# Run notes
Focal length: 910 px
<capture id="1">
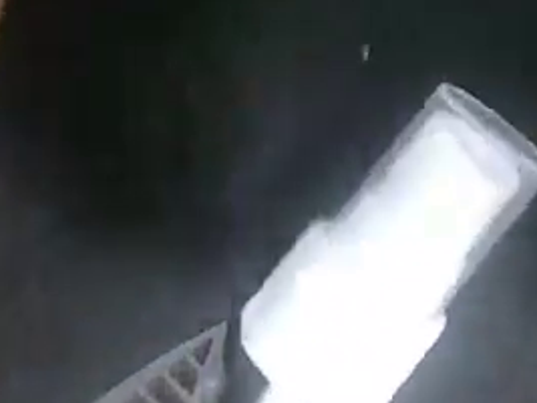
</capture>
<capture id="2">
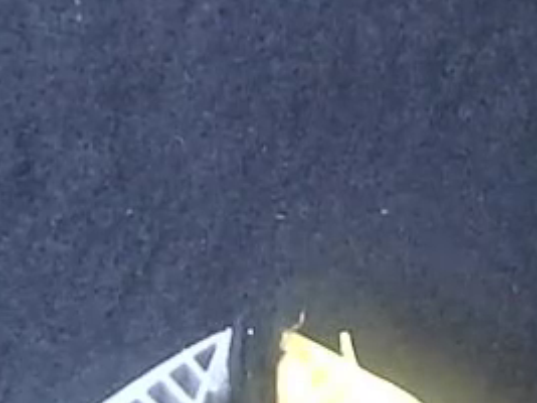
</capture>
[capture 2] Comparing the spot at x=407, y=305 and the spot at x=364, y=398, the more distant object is the spot at x=407, y=305.
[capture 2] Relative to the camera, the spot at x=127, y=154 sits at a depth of 15.1cm.
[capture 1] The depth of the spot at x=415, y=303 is 11.8cm.
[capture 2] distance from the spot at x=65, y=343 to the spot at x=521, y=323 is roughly 7.3cm
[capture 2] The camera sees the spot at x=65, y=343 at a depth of 14.4cm.
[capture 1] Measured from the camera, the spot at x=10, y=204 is 13.5cm away.
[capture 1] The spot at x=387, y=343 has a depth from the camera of 12.0cm.
